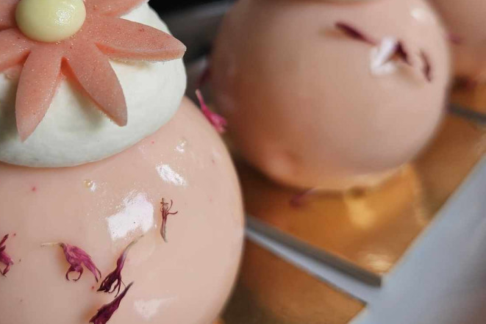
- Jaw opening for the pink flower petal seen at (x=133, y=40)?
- 0.3 in
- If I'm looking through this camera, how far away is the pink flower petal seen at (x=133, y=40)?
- 6.4 in
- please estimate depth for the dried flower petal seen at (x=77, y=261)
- 6.5 in
